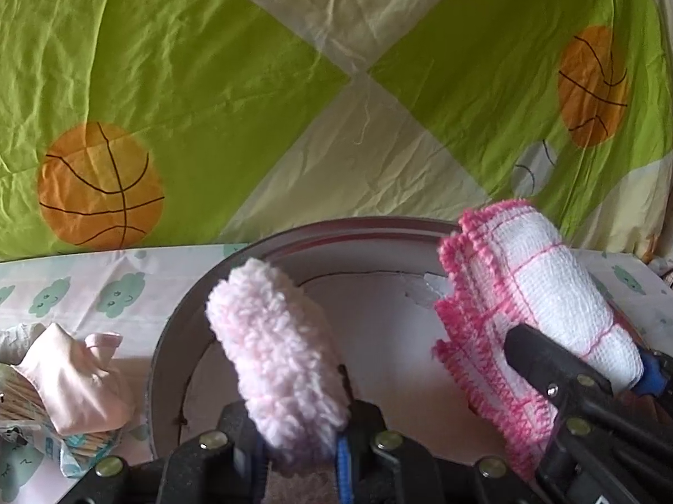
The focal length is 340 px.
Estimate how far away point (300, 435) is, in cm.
8.0
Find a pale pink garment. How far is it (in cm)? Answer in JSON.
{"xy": [79, 387], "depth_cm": 14.3}
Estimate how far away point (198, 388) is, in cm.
17.3
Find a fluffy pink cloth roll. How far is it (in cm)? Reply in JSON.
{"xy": [274, 354], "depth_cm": 8.7}
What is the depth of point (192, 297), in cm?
16.7
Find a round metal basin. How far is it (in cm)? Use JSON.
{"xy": [177, 331], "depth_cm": 15.3}
